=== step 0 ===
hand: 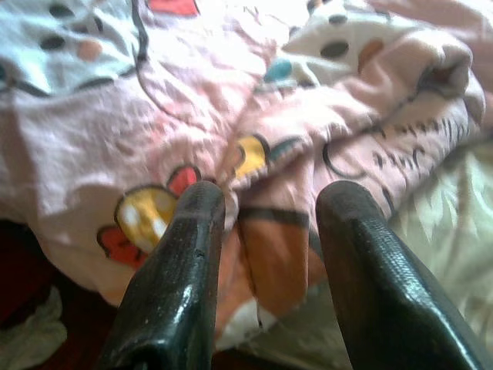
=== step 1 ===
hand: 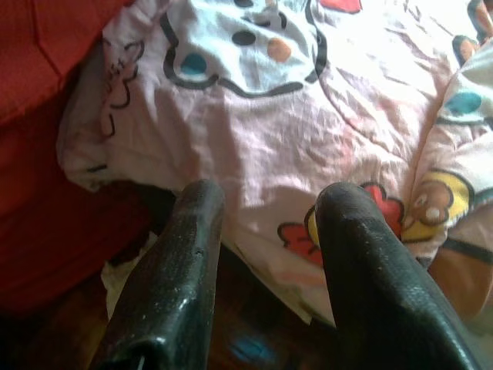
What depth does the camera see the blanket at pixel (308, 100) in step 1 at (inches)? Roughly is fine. 12
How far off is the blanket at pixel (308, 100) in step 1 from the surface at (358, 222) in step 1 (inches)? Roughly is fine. 10
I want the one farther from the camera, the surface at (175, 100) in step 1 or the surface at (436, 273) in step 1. surface at (175, 100) in step 1
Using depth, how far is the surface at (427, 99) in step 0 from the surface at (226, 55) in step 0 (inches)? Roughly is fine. 8
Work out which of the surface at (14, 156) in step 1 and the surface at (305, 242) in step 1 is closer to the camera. surface at (305, 242) in step 1
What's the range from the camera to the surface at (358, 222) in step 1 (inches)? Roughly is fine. 3
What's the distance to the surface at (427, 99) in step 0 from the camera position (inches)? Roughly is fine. 10
